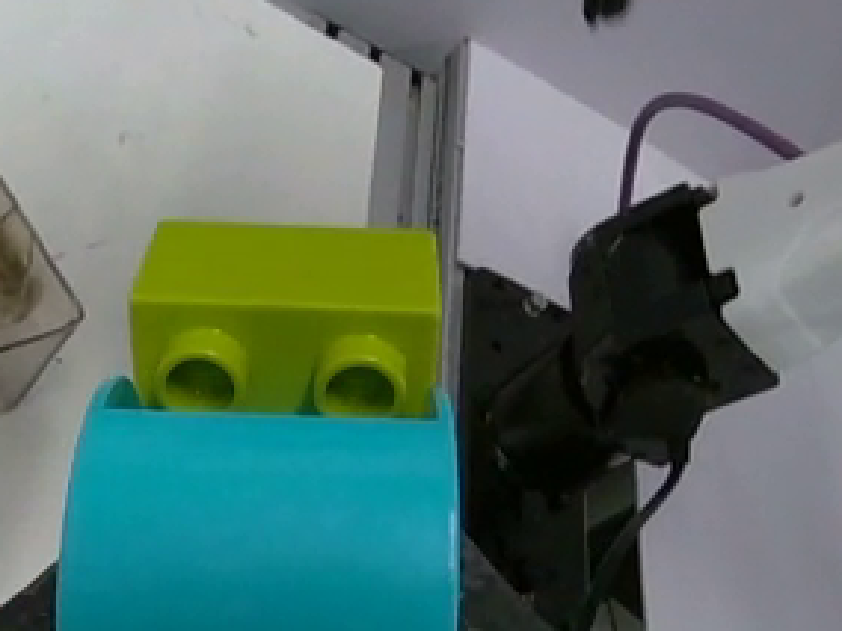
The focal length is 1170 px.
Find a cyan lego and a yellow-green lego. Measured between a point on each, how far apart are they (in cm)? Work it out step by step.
Cyan lego: pixel (259, 561), depth ≈ 9.3 cm
Yellow-green lego: pixel (265, 318), depth ≈ 11.6 cm
Gap across the image ≈ 2.1 cm
Depth gap = 11.6 − 9.3 = 2.3 cm
Straight-line distance = √(gap across the image² + depth gap²) = √(2.1² + 2.3²) = 3.1 cm
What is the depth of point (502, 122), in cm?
69.2
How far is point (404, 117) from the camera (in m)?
0.657
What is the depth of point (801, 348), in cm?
43.7
